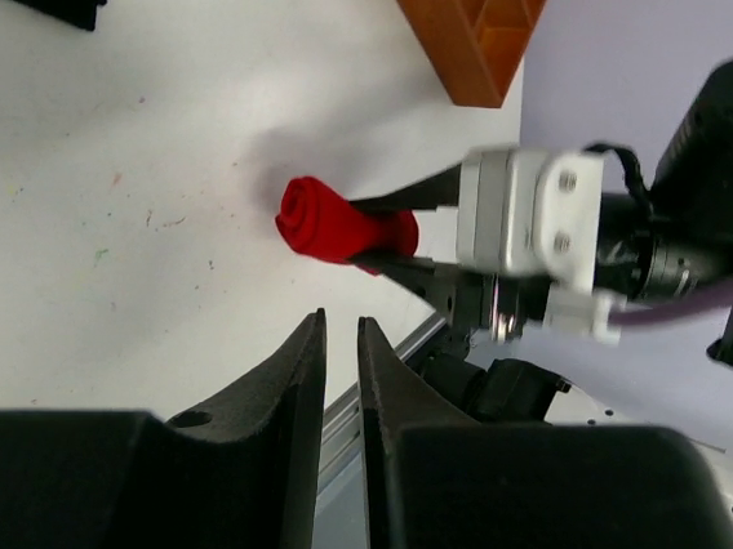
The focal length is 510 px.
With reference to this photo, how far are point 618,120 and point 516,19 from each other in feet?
0.69

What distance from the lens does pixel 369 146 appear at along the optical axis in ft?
1.32

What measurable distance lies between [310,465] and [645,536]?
90 mm

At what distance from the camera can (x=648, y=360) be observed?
71.1 centimetres

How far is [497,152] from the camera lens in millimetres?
167

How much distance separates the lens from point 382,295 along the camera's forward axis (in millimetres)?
474

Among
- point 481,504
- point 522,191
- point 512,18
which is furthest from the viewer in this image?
point 512,18

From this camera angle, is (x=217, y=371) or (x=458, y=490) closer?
(x=458, y=490)

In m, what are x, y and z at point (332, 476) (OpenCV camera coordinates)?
(-0.032, 0.191, 0.479)

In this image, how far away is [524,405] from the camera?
1.530 feet

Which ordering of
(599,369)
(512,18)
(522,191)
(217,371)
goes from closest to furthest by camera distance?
1. (522,191)
2. (217,371)
3. (512,18)
4. (599,369)

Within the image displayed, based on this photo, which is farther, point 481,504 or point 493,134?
point 493,134

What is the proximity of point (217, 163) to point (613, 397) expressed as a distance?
0.71 metres

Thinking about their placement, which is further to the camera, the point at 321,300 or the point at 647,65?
the point at 647,65

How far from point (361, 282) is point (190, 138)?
20.7cm

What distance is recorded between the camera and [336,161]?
1.233 ft

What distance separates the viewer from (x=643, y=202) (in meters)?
0.23

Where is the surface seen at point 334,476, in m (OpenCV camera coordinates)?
(-0.030, 0.192, 0.481)

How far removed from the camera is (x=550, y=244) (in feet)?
0.53

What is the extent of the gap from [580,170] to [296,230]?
15.9 cm

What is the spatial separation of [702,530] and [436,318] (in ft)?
1.80

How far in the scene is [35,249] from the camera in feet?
0.75

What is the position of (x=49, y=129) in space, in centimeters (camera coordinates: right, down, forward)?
(-14.2, -6.5, 22.1)
